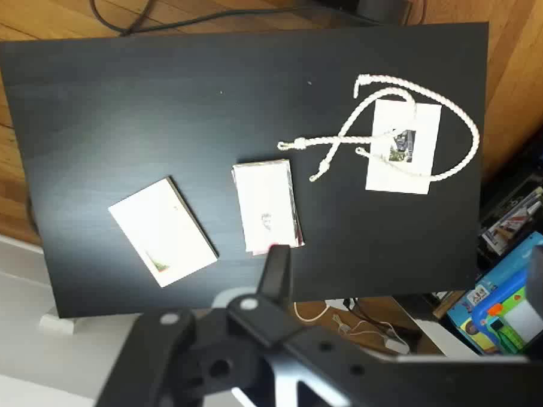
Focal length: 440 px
Input: Is the x-value of the book @ (155,219) larger than that of the white card @ (407,148) in the image?
Output: no
Input: Turn the picture upside down. Is the white card @ (407,148) now to the left or right of the book @ (155,219)?
Output: left
